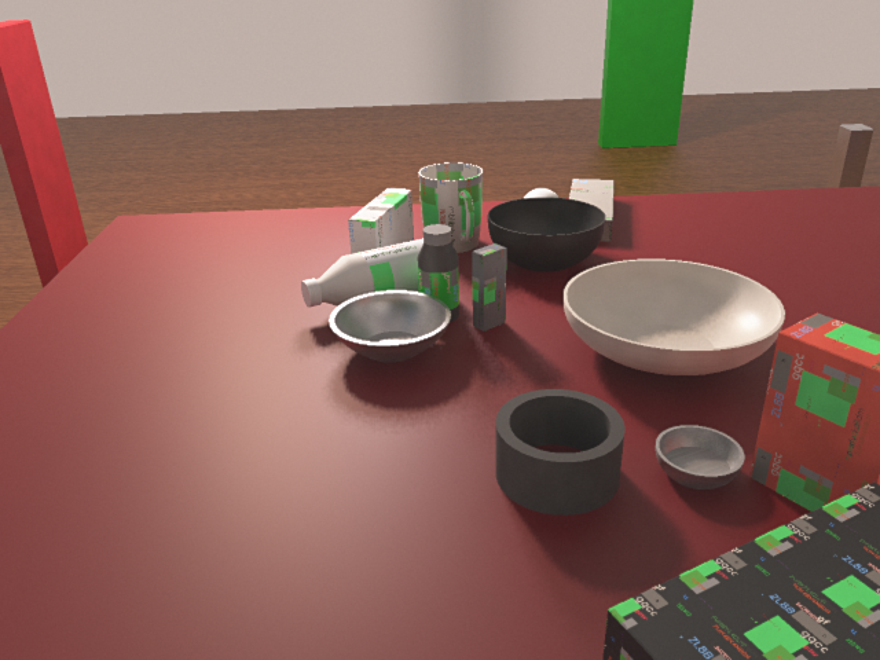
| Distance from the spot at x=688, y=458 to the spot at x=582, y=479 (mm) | 113 millimetres |
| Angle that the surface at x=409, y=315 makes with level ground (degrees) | 46° |
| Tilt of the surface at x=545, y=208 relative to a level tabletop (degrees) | 83° |
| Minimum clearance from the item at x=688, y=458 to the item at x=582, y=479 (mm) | 28 millimetres |
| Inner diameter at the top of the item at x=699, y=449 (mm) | 60 millimetres |
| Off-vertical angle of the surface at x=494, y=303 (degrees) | 0° |
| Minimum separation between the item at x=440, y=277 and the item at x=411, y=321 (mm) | 8 millimetres |
